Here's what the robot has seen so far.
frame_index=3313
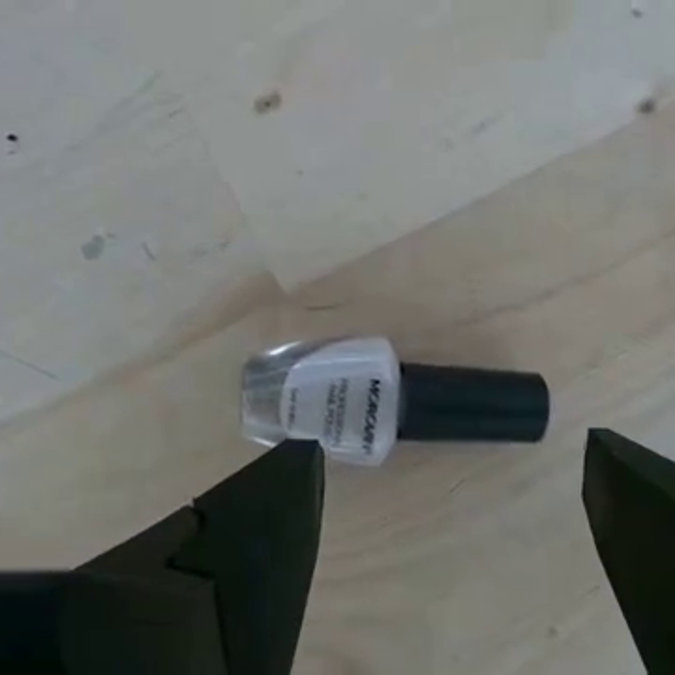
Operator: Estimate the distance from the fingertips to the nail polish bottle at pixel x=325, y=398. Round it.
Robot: I estimate 3 centimeters.
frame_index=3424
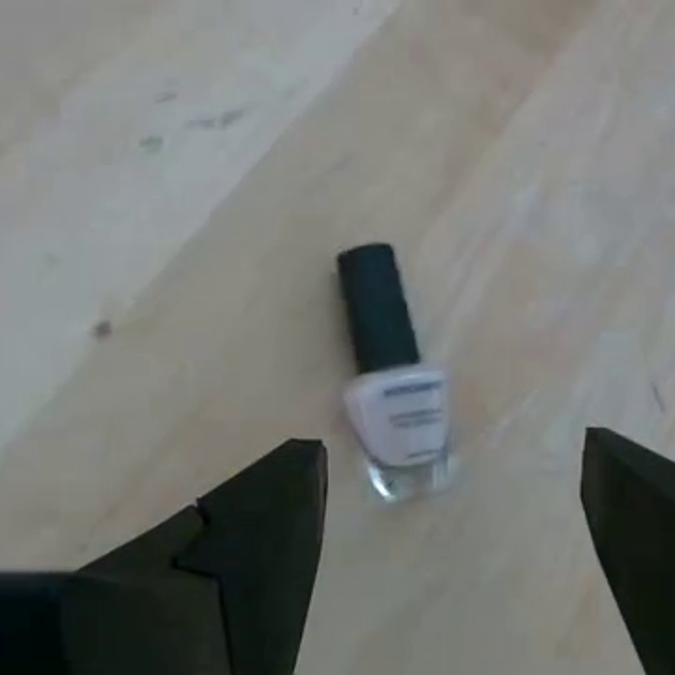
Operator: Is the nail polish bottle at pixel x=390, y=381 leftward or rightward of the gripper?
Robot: Confirmed: left.
